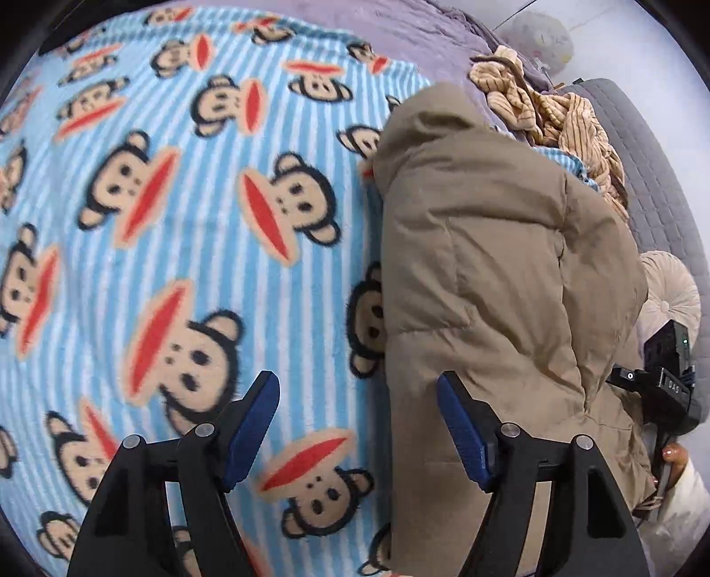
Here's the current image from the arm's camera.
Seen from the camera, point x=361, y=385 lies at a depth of eighteen centimetres.
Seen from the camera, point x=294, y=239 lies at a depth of seventeen centimetres.
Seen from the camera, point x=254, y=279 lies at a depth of sixteen centimetres.
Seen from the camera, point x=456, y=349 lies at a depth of twelve centimetres.
